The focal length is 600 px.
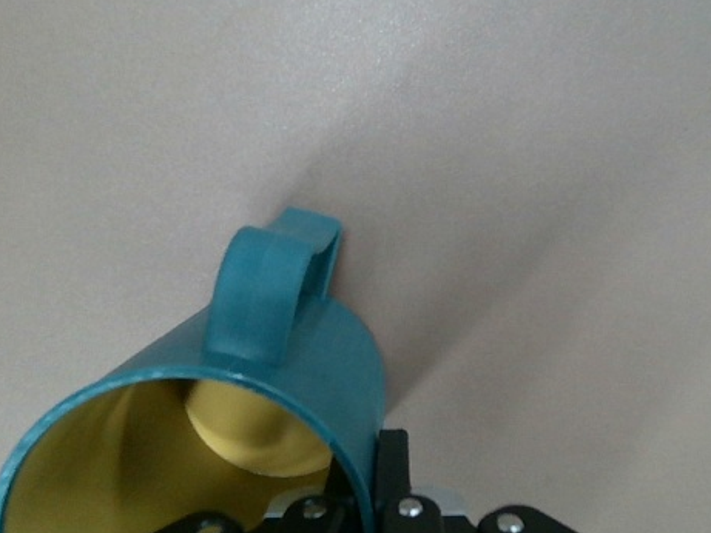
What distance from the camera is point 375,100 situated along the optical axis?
20.0 cm

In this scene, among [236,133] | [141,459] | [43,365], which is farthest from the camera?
[43,365]

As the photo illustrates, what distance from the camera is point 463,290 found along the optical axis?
0.212 metres

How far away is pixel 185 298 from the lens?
22.2cm

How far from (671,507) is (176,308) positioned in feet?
0.668

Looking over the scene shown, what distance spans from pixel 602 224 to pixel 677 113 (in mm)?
45

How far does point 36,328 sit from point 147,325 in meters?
0.041

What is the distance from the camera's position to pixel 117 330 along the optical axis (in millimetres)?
227

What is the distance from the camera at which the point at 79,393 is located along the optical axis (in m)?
0.126

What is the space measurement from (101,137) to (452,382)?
5.94 inches

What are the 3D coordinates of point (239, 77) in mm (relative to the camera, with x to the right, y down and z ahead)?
(-38, -64, 202)

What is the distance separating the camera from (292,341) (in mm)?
152

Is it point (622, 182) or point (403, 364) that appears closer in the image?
point (622, 182)

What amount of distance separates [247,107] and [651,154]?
0.458 feet

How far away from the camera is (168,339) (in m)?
0.146

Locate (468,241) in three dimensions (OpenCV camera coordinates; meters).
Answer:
(0.040, -0.009, 0.208)

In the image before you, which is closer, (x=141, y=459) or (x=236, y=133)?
(x=141, y=459)

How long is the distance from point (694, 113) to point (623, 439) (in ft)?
0.403

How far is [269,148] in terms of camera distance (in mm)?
207

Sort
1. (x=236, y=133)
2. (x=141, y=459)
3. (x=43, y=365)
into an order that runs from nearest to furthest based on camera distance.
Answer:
(x=141, y=459)
(x=236, y=133)
(x=43, y=365)

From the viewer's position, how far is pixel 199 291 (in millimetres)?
221

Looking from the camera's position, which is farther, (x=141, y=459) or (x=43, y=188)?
(x=43, y=188)

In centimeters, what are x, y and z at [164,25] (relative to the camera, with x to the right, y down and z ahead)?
(-6.3, -8.0, 20.1)
